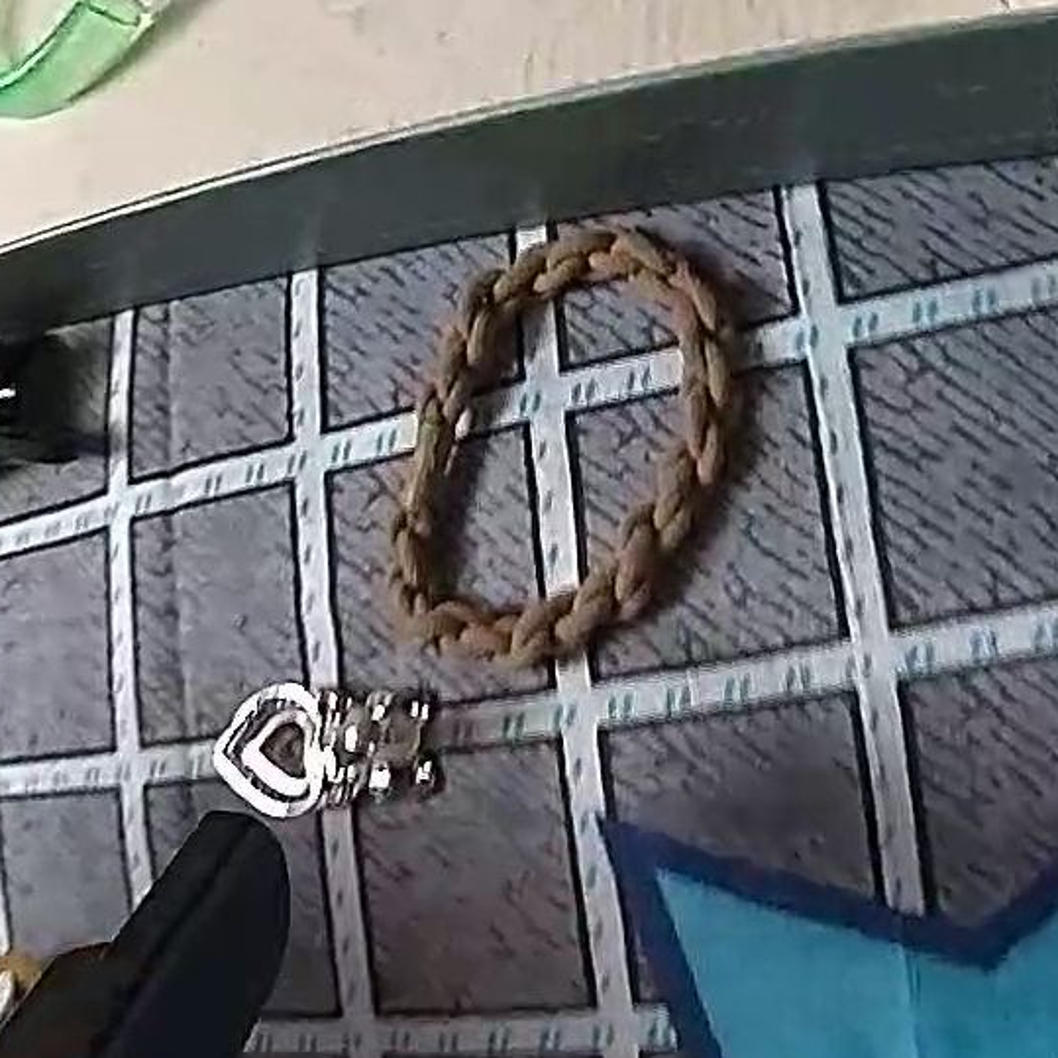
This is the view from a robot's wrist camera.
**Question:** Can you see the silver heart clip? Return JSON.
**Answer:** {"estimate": true}

